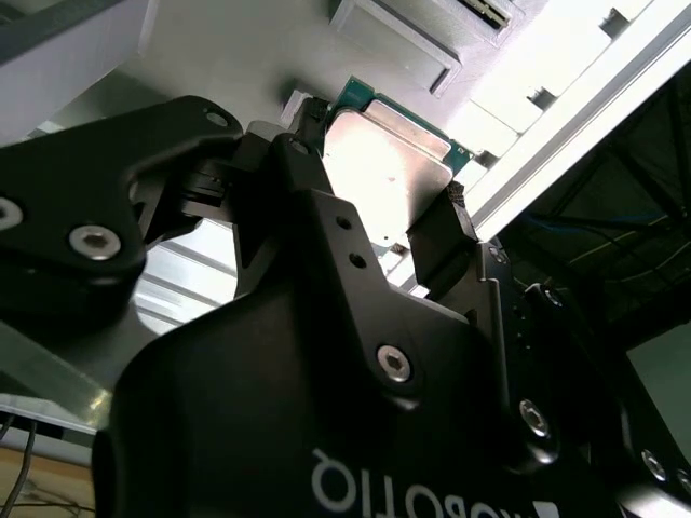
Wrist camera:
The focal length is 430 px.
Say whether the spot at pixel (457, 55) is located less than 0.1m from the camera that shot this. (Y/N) N
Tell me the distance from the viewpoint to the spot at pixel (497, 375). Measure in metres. Roughly 0.083m from the viewpoint.
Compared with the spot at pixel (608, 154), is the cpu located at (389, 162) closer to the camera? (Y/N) Y
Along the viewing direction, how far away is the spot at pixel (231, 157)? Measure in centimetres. Roughly 11.0cm.
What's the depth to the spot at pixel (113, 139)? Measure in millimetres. The spot at pixel (113, 139) sits about 83mm away.
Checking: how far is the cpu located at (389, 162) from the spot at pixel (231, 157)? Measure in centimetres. Roughly 5.3cm.
